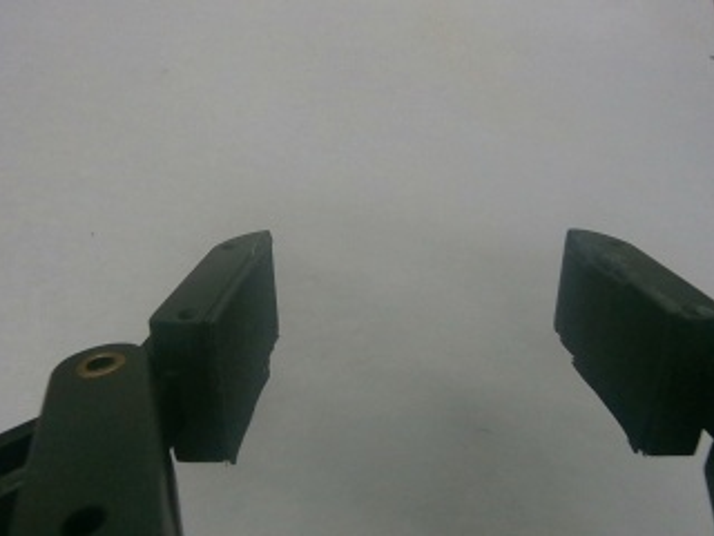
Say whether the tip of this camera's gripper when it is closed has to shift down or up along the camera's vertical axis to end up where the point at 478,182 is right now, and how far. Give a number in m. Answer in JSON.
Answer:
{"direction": "up", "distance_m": 0.038}

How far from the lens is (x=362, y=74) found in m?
0.208

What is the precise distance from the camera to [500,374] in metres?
0.132

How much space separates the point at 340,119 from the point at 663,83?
0.156m

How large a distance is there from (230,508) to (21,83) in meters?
0.180

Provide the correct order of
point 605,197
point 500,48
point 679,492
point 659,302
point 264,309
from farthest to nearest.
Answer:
point 500,48 → point 605,197 → point 679,492 → point 264,309 → point 659,302

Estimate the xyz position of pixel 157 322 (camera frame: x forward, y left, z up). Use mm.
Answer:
(68, 27, -8)

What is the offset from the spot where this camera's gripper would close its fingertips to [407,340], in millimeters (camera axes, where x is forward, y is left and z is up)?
(25, 1, -14)

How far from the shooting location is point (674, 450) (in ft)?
0.237

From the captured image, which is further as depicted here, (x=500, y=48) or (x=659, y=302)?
(x=500, y=48)

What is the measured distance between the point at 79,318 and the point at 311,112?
0.110 meters

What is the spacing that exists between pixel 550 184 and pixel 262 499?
142 millimetres

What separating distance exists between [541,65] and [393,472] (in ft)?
0.638

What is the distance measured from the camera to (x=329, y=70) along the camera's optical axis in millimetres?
209

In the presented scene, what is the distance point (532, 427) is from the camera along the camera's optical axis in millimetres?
124

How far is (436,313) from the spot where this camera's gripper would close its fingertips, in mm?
32

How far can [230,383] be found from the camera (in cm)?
7.4

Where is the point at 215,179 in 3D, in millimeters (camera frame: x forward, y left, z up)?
(168, 48, 30)

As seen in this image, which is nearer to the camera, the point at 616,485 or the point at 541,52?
the point at 616,485

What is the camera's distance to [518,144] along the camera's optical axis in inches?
7.42

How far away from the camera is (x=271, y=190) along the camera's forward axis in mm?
167

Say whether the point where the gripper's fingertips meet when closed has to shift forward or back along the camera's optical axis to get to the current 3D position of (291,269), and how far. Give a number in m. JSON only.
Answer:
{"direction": "forward", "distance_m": 0.037}

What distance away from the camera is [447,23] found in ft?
0.781

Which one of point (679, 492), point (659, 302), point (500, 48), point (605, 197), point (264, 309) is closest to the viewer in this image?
point (659, 302)

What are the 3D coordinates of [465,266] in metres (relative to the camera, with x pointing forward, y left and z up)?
(0.153, -0.034, 0.000)

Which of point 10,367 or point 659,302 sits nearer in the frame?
point 659,302

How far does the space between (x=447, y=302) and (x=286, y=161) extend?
78 millimetres
